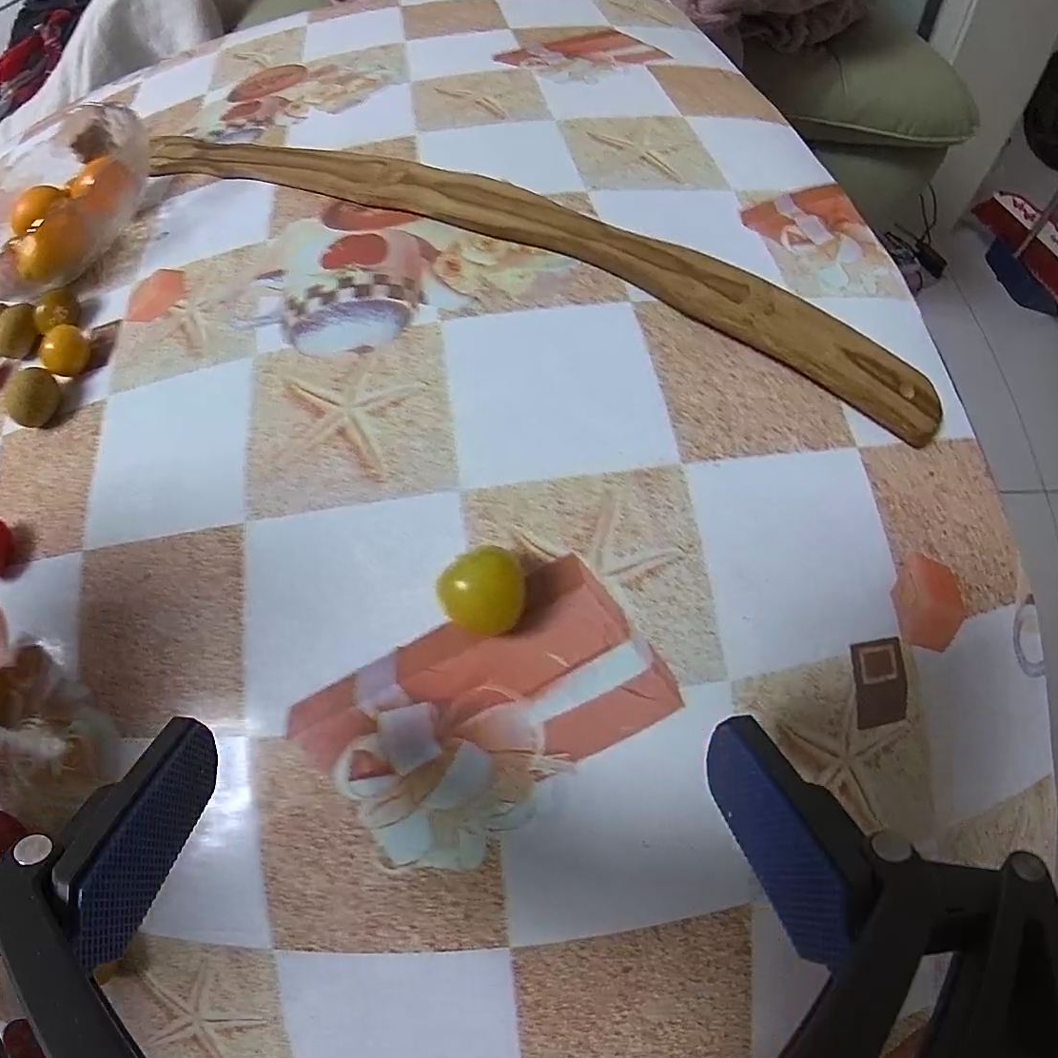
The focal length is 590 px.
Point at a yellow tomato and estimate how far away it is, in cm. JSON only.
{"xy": [481, 590], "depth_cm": 14.1}
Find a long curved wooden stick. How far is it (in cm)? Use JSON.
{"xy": [570, 231], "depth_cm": 18.3}
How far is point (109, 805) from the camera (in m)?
0.07
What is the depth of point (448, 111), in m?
0.23
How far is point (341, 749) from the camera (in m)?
0.15
